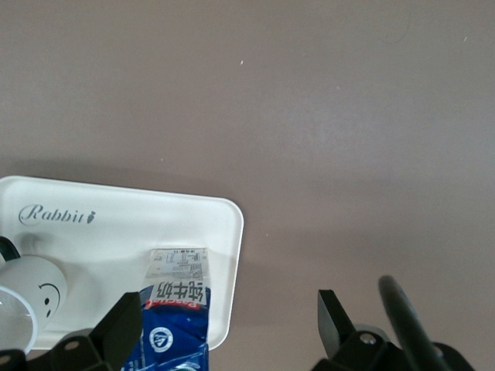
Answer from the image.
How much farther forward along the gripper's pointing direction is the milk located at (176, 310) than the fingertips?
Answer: 8.1 cm
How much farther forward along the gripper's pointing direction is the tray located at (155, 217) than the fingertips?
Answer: 22.7 cm
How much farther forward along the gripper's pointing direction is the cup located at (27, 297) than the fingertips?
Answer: 13.2 cm
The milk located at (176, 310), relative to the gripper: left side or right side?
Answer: left
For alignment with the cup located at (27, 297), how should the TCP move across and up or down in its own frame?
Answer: 21.3 cm left and 6.8 cm down
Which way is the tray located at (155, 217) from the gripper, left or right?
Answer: left
